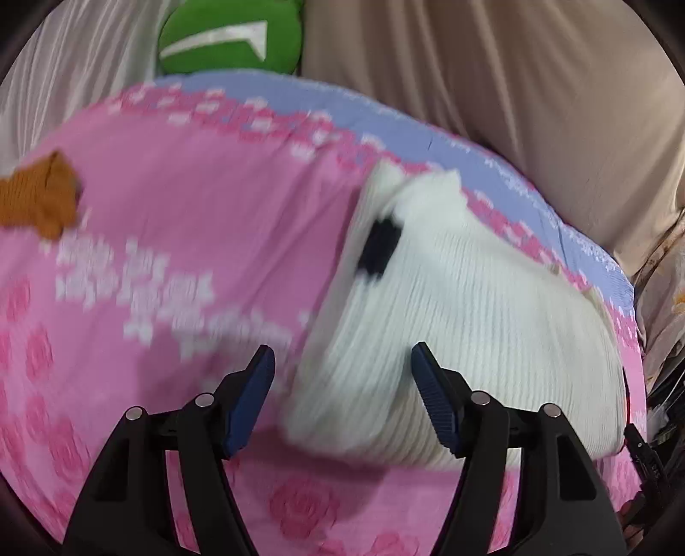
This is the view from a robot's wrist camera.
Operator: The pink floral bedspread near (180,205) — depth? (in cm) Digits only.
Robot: 17.8
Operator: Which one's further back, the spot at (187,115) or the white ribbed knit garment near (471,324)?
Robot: spot at (187,115)
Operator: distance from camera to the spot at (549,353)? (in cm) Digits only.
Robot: 15.8
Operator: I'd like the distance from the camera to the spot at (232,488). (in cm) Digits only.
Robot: 9.2
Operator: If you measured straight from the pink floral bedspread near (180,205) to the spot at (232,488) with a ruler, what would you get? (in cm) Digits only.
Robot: 20.0
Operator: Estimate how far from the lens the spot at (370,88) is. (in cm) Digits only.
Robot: 50.3
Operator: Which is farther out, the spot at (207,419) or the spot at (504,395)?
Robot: spot at (504,395)
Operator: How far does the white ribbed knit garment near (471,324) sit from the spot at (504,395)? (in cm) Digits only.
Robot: 5.3
